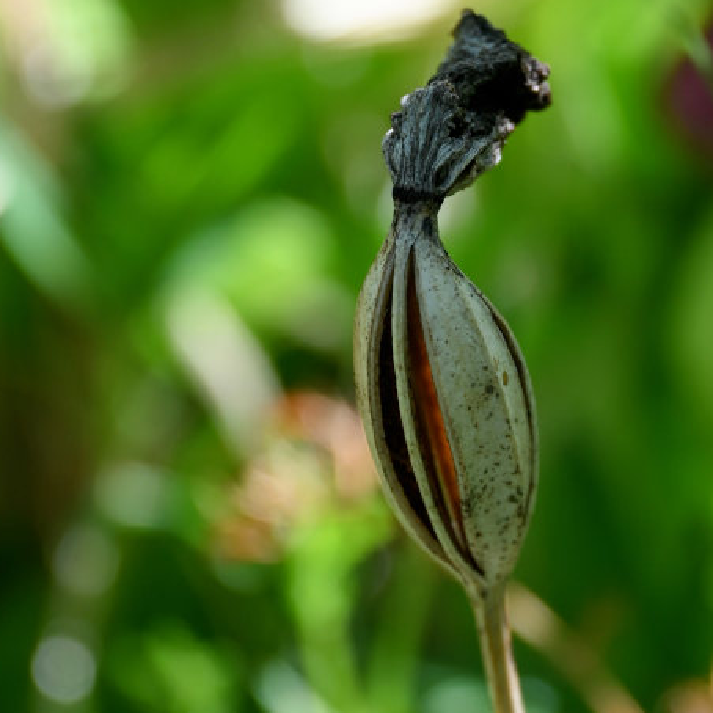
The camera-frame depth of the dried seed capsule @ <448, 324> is 0.160 meters.
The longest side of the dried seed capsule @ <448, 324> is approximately 0.038 meters.
